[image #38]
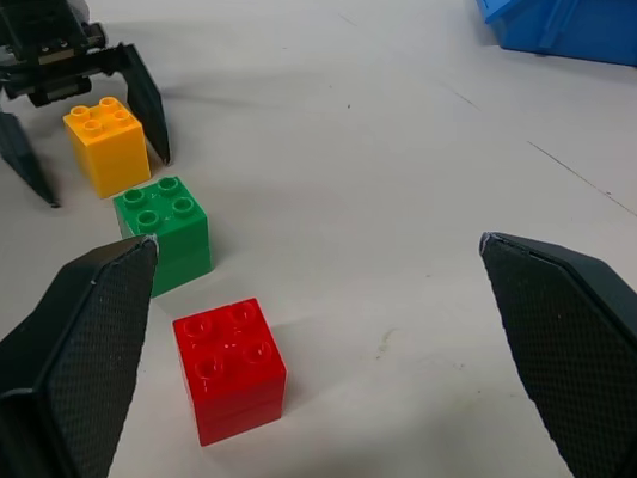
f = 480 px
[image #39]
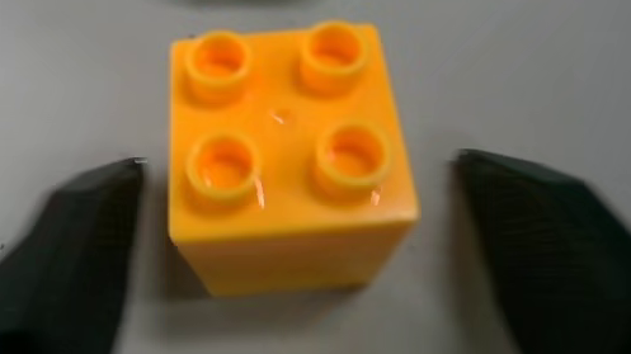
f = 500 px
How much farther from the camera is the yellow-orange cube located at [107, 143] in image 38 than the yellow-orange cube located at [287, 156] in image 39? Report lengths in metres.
0.153
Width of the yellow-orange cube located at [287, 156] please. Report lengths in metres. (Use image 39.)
0.036
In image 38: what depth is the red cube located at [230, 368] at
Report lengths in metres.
0.146
